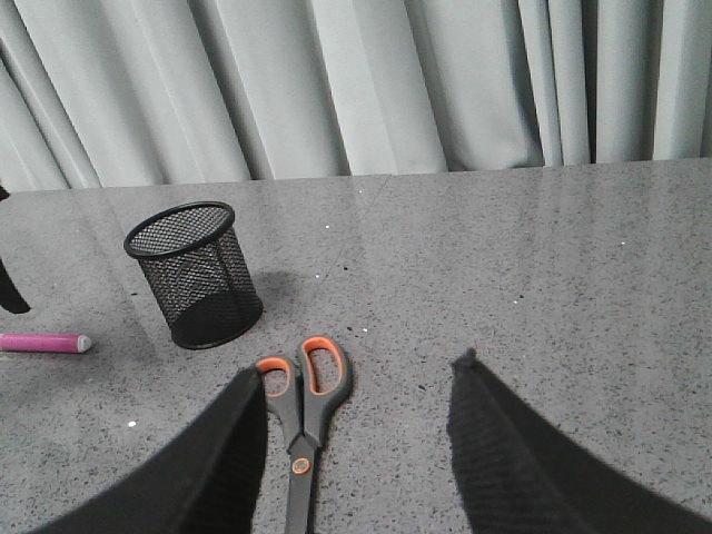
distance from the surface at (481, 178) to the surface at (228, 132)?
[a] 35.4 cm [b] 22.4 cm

[a]

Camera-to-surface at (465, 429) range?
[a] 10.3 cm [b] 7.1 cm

[a]

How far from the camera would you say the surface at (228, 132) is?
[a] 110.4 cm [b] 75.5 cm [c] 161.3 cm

[b]

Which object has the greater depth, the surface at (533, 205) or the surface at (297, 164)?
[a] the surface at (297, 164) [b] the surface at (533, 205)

[a]

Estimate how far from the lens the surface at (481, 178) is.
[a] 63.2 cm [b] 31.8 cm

[a]

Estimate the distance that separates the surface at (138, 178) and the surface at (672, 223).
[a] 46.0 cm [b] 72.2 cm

[b]

